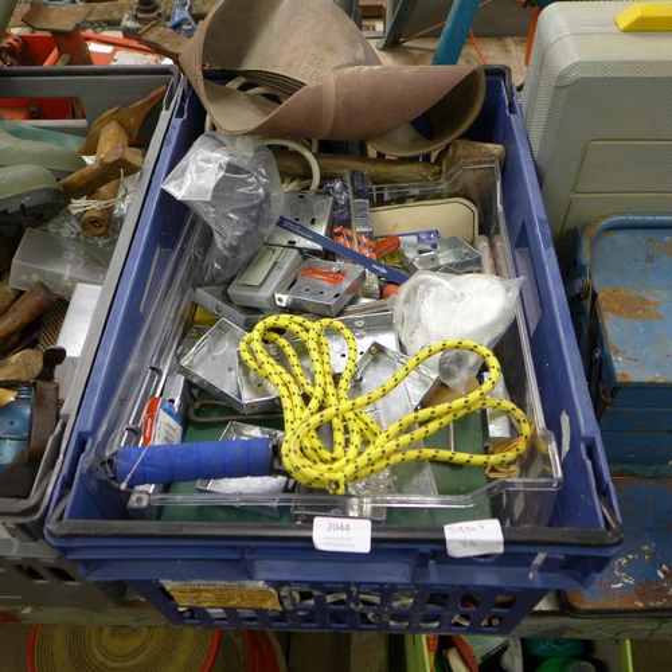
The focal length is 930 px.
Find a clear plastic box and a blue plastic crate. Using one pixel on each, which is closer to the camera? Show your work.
Clear plastic box: pixel (58, 262), depth ≈ 88.3 cm
Blue plastic crate: pixel (397, 551), depth ≈ 65.6 cm
Depths: 65.6 < 88.3
Closer: blue plastic crate
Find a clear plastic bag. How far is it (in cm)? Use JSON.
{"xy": [229, 198], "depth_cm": 84.8}
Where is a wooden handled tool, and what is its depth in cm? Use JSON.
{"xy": [389, 164], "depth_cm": 94.7}
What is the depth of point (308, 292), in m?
0.84
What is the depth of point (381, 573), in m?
0.67
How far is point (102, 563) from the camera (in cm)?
67.8
